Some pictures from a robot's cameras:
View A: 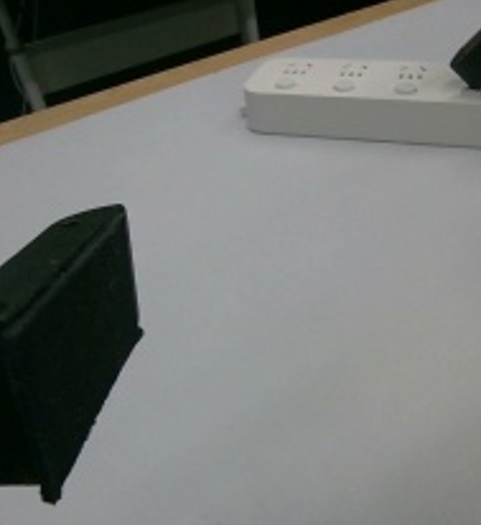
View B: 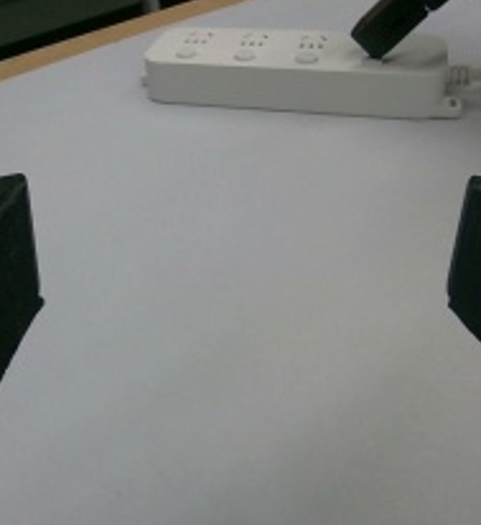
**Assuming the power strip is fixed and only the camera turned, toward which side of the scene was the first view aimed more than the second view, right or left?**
left

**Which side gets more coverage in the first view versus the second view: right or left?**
left

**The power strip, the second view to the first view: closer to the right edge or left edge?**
right edge

